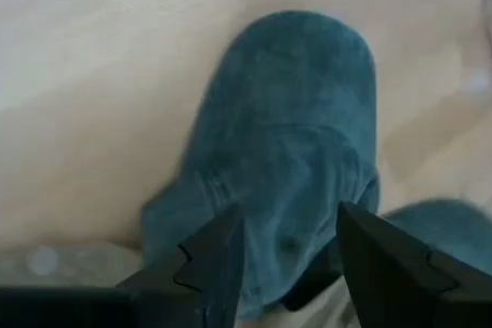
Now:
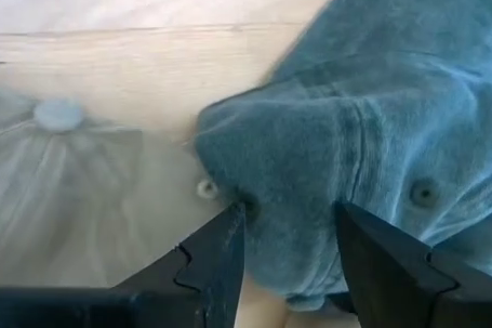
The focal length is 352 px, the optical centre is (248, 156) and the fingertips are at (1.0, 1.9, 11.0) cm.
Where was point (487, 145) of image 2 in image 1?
[322, 198]
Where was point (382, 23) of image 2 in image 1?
[246, 107]
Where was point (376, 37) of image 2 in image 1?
[244, 121]
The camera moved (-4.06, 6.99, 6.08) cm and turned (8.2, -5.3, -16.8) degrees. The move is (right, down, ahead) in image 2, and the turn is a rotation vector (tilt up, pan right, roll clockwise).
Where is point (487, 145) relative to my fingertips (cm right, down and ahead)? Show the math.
Same point in image 1: (322, 198)
Lens distortion: small
Corrected for the turn = (322, 198) rotated by (-8.2, 5.3, 16.8) degrees = (335, 277)
Shift in x = 335 - 487 = -152 px
Pixels from centre = 335 - 248 = 87 px
Depth = (focal length × move right - pixels from centre × move ahead) / shift = (352 × (-4.06) - 87 × 6.08) / (-152) = (-1429.12 - 528.96) / (-152) = -1958.08 / (-152) = 12.9 cm
Right of the camera = (x - centre x) × depth / focal length = (487 - 248) × 12.9 / 352 = 8.8 cm
Down from the camera = (y - centre y) × depth / focal length = (145 - 156) × 12.9 / 352 = -0.4 cm
Offset = (right, down, depth) - fingertips = (8.8, -0.4, 12.9) - (1.0, 1.9, 11.0) = (7.8, -2.3, 1.9) cm
Between the fingers? no
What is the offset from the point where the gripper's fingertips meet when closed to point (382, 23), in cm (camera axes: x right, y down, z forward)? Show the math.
Same point in image 1: (246, 107)
Lens distortion: small
Corrected for the turn = (246, 107) rotated by (-8.2, 5.3, 16.8) degrees = (285, 163)
Shift in y = 163 - 23 = 140 px
Pixels from centre = 163 - 156 = 7 px
Depth = (focal length × move down - pixels from centre × move ahead) / shift = (352 × 6.99 - 7 × 6.08) / 140 = (2460.48 - 42.56) / 140 = 2417.92 / 140 = 17.3 cm
Right of the camera = (x - centre x) × depth / focal length = (382 - 248) × 17.3 / 352 = 6.6 cm
Down from the camera = (y - centre y) × depth / focal length = (23 - 156) × 17.3 / 352 = -6.5 cm
Offset = (right, down, depth) - fingertips = (6.6, -6.5, 17.3) - (1.0, 1.9, 11.0) = (5.6, -8.4, 6.3) cm
Between the fingers? no
